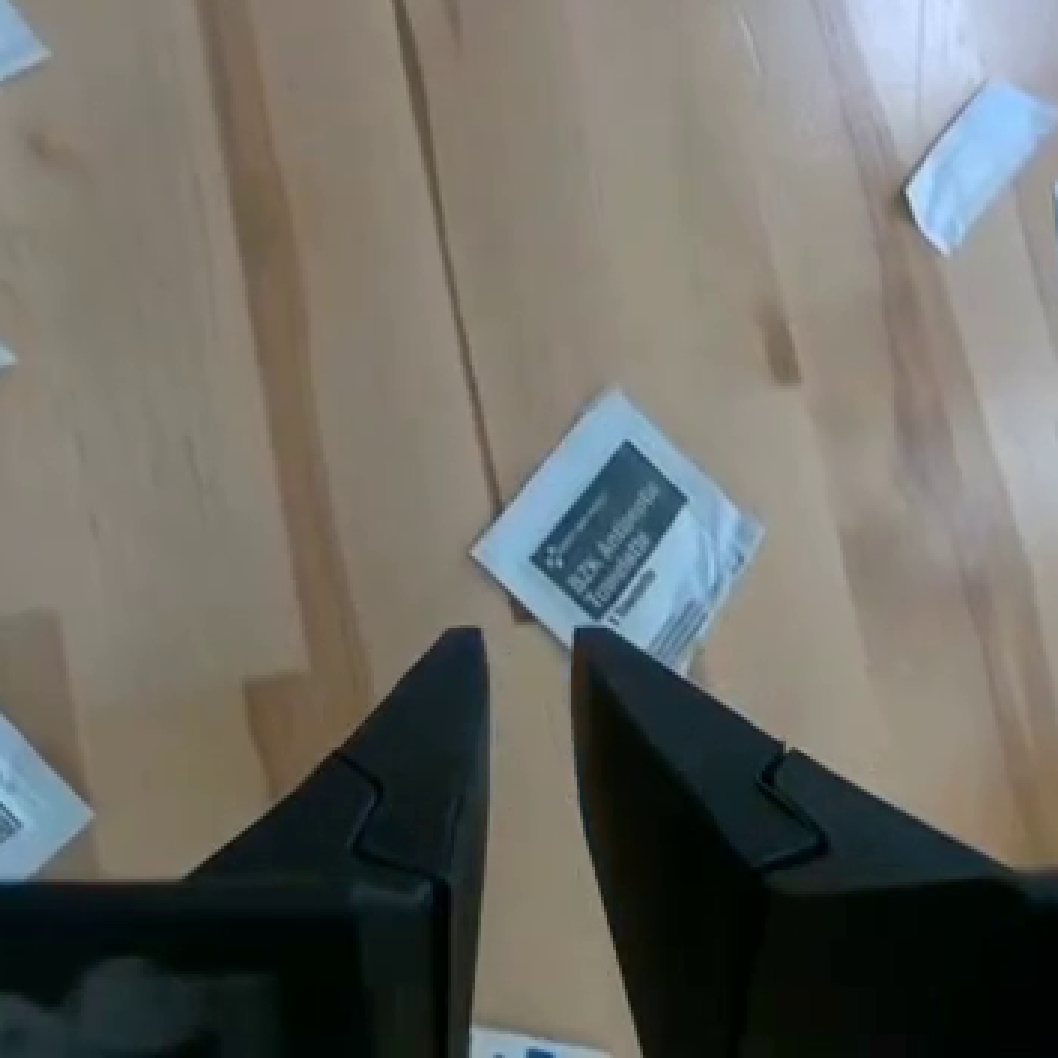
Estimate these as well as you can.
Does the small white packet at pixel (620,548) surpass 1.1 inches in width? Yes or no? yes
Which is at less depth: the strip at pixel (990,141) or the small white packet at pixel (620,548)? the small white packet
